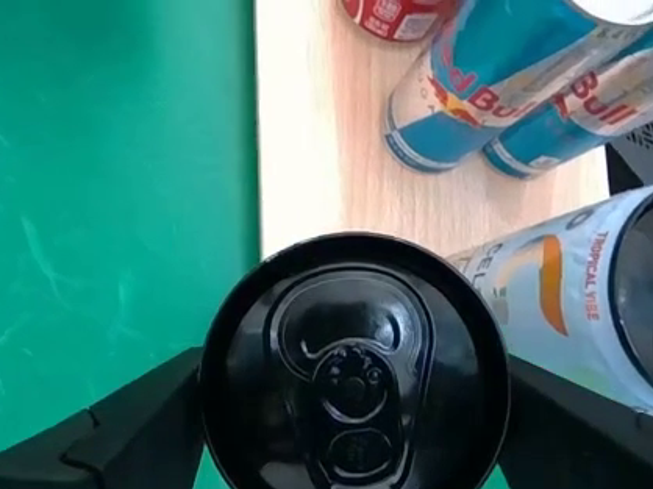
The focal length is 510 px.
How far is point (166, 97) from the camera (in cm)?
30.9
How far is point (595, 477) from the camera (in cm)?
7.1
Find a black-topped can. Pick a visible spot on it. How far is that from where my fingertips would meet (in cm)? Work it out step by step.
Where the fingertips would meet: at (349, 369), depth ≈ 10.9 cm
Black-topped can: at (353, 372), depth ≈ 9.2 cm
Ahead = object depth − fingertip depth = 9.2 − 10.9 = -1.7 cm
Right of the fingertips ≈ -0.1 cm
Down from the fingertips ≈ -0.2 cm
Total distance = √(ahead² + right² + down²) = √((-1.7)² + (-0.1)² + (-0.2)²) = 1.7 cm
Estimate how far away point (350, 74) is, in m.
0.278
